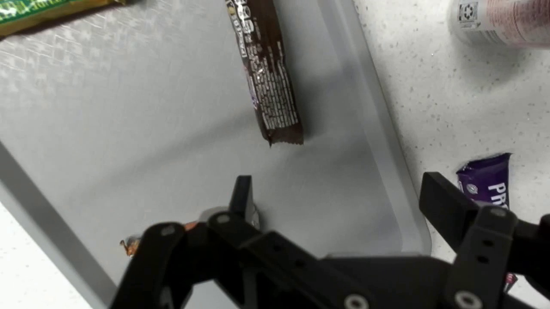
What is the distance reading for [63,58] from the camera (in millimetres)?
229

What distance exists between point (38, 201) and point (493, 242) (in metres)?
0.309

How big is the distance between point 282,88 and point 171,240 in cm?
14.5

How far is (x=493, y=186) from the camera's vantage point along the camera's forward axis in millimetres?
270

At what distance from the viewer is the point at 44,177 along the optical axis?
0.842ft

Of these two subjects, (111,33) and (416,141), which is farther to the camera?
(416,141)

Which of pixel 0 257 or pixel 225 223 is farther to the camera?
pixel 0 257

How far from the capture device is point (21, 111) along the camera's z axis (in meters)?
0.239

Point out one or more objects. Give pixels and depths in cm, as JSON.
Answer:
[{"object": "dark brown bar", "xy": [275, 81], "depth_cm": 21.7}, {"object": "purple wrapper", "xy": [487, 181], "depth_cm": 27.1}]

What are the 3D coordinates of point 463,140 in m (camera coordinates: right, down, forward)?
(0.164, -0.009, 0.276)

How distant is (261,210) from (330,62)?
13.9cm

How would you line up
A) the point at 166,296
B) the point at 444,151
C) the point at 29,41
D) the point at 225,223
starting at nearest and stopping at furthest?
1. the point at 166,296
2. the point at 225,223
3. the point at 29,41
4. the point at 444,151

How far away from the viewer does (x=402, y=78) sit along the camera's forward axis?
0.255 metres

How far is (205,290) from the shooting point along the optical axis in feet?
1.000

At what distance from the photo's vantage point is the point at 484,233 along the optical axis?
0.094 meters

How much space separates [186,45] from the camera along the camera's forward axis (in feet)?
0.762

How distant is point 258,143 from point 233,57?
0.071 m

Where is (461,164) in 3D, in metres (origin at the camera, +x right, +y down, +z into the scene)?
(0.166, 0.012, 0.284)
